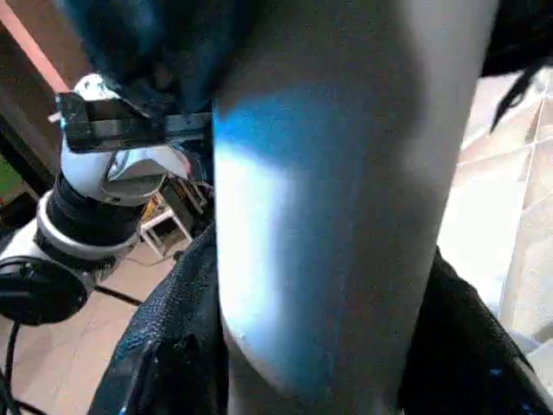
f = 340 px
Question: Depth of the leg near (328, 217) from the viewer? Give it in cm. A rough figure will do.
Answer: 5 cm.

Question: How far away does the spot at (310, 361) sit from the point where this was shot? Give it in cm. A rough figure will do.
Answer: 6 cm.

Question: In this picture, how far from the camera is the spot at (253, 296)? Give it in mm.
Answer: 61 mm.

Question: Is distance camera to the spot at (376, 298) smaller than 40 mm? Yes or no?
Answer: No.

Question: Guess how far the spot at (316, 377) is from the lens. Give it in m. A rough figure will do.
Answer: 0.07 m.

